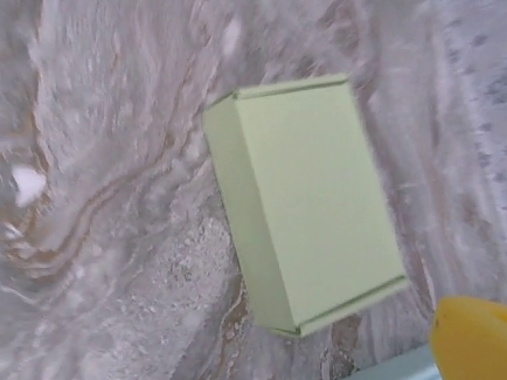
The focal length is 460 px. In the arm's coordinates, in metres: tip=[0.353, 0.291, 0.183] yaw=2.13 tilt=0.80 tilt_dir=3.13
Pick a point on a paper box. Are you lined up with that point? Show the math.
Paper box: at (307, 202)
Going straight down, the gripper lands at: (46, 277)
Offset right in the picture ≈ 0.149 m
Offset up in the picture ≈ 0.041 m
Picture right, in the arm's axes = (cos(yaw), sin(yaw)) = (cos(2.13), sin(2.13)) = (-0.531, 0.848)
Picture up, in the arm's axes = (-sin(yaw), cos(yaw)) = (-0.848, -0.531)
Move = offset right · picture right + offset up · picture up = 0.149 · (-0.531, 0.848) + 0.041 · (-0.848, -0.531) = (-0.114, 0.105) m
Goal = tip + move = (0.353, 0.291) + (-0.114, 0.105) = (0.239, 0.396) m
Distance to move = √((-0.114)² + 0.105²) = 0.155 m
Lined up (within 0.02 m)? 0.155 ≥ 0.02, so no
